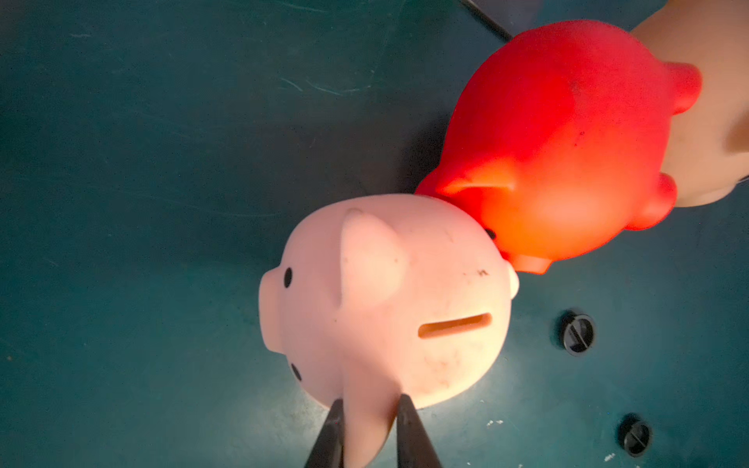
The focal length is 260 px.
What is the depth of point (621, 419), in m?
0.256
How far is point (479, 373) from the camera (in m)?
0.104
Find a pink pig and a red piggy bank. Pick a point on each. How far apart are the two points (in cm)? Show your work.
Pink pig: at (391, 288), depth ≈ 8.9 cm
Red piggy bank: at (558, 137), depth ≈ 10.8 cm
Offset across the image ≈ 8.9 cm
Depth offset = 10.8 - 8.9 = 1.9 cm
Straight-line distance = √(offset across the image² + depth offset²) = √(8.9² + 1.9²) = 9.1 cm
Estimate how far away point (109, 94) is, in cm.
15.0
